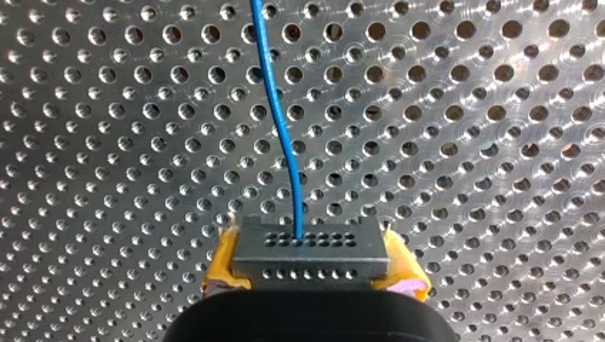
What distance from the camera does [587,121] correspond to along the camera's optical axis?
211mm

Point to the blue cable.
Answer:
(278, 113)

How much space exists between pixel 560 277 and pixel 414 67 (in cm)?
15.8

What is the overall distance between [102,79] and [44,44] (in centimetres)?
3.2

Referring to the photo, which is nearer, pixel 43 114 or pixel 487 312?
pixel 43 114

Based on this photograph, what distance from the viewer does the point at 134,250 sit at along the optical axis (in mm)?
290

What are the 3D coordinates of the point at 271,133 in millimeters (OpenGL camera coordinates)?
(-18, 27, -235)

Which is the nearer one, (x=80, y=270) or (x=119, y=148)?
(x=119, y=148)

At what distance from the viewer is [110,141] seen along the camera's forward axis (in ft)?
0.820

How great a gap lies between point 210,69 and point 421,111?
11.0 centimetres

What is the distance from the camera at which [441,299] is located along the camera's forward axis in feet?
0.914

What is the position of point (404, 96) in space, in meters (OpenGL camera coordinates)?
(0.050, 0.044, -0.216)

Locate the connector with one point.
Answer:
(311, 251)

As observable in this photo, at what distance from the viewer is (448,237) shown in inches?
10.01

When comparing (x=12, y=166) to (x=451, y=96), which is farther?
(x=12, y=166)

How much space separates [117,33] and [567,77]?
220 millimetres

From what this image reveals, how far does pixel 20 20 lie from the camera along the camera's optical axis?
0.221 m

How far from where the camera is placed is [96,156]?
25.6 centimetres

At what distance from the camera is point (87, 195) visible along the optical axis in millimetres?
272
